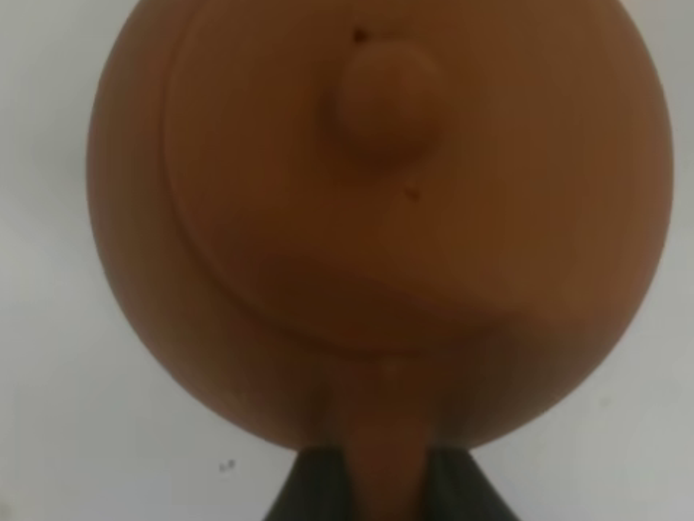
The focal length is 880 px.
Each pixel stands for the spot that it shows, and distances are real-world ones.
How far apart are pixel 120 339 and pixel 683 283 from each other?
0.165 m

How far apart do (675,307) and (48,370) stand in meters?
0.188

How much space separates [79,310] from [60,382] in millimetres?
25

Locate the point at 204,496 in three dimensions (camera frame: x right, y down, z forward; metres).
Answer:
(-0.045, 0.074, 0.281)

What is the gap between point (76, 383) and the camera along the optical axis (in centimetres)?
28.1

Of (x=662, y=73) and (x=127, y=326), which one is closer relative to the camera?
(x=662, y=73)

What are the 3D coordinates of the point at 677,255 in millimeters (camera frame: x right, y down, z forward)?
(89, -1, 238)

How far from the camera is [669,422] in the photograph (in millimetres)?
248

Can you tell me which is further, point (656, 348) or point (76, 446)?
point (76, 446)

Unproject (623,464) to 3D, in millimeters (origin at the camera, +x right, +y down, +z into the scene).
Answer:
(79, 58, 254)

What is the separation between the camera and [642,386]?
24.8 cm

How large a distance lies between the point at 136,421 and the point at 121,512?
0.031m

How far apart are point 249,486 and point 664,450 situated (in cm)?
12.4

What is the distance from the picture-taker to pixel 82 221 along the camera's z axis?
0.266m

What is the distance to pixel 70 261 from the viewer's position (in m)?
0.269

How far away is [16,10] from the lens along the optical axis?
0.832 ft

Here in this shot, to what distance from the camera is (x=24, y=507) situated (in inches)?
11.44

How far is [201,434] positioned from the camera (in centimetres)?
27.8

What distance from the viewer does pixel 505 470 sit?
262 mm
